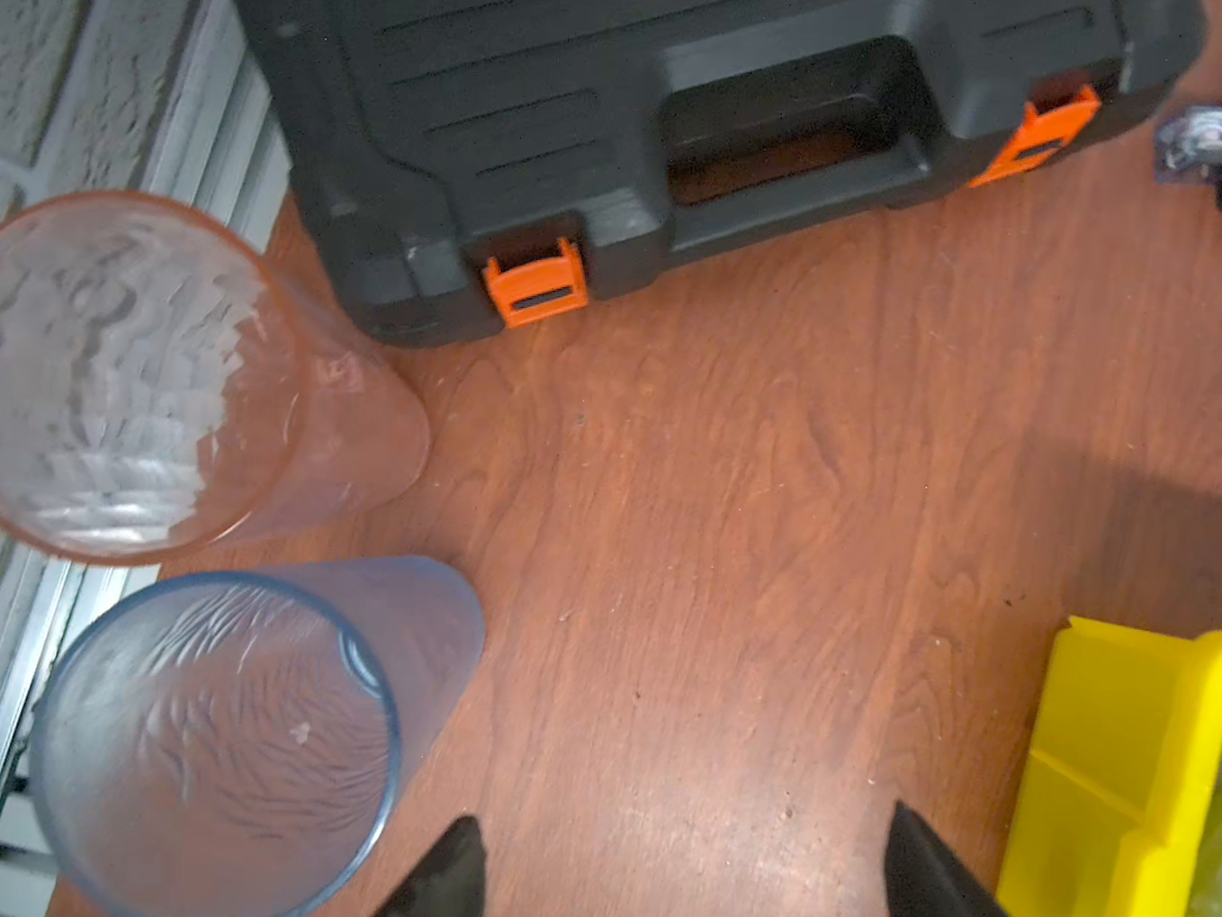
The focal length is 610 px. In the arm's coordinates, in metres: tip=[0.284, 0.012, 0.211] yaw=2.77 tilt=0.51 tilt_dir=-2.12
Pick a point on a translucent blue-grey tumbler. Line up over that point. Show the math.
Translucent blue-grey tumbler: pixel (227, 813)
Spot straight below the gripper: (640, 623)
Gap right in the image ≈ -0.119 m
Gap up in the image ≈ -0.029 m
Image right, in the arm's axes = (cos(yaw), sin(yaw)) = (cos(2.77), sin(2.77)) = (-0.932, 0.363)
Image up, in the arm's axes = (-sin(yaw), cos(yaw)) = (-0.363, -0.932)
Move = gap right × image right + gap up × image up = -0.119 × (-0.932, 0.363) + (-0.029) × (-0.363, -0.932) = (0.121, -0.016) m
Target = tip + move = (0.284, 0.012) + (0.121, -0.016) = (0.405, -0.004) m
Length of the move = √(0.121² + (-0.016)²) = 0.122 m
Lined up before the move (within 0.02 m)? 0.122 ≥ 0.02, so no
